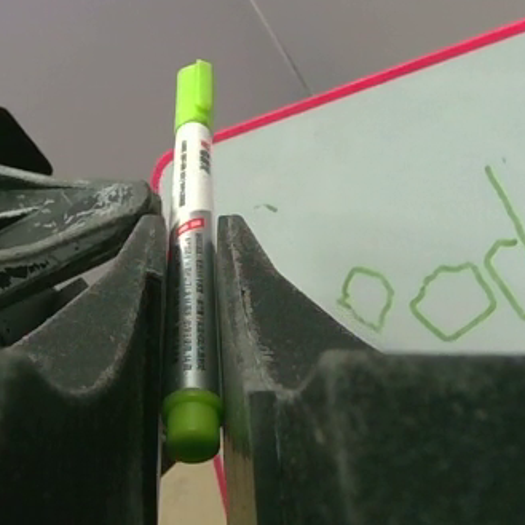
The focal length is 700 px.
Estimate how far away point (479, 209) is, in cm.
32.1
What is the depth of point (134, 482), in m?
0.07
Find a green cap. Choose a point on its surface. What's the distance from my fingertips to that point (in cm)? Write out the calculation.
Where the fingertips would meet: pixel (193, 231), depth ~ 15.0 cm
Green cap: pixel (190, 404), depth ~ 10.4 cm
Forward = object depth - fingertip depth = 10.4 - 15.0 = -4.6 cm
Right of the fingertips ~ 0.0 cm
Down from the fingertips ~ 2.2 cm
Total distance = sqrt(forward**2 + right**2 + down**2) = sqrt((-4.6)**2 + 0.0**2 + 2.2**2) = 5.1 cm
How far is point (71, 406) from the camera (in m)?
0.04
